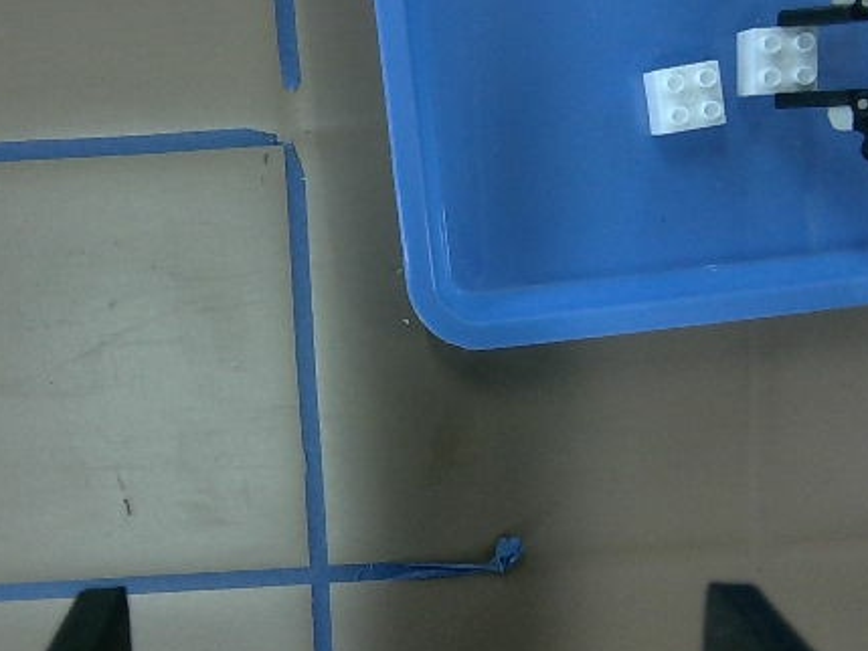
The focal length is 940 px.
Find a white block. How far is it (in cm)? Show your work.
Location: (682, 94)
Endpoints: (648, 103), (720, 92)
Size in pixels = sqrt((720 - 648)^2 + (103 - 92)^2) = 73 px
Real size ≈ 3.6 cm
Depth = focal length * real size / size in pixels = 940 * 3.6 / 73 = 46.4 cm
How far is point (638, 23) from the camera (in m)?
0.483
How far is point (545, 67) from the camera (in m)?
0.486
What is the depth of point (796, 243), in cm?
49.5
